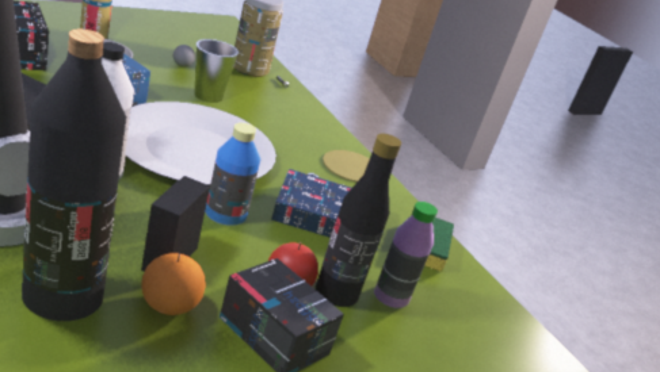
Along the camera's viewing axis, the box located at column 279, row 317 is 80 centimetres out.
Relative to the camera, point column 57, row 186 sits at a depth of 72 centimetres.
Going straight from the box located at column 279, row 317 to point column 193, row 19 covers 108 centimetres.
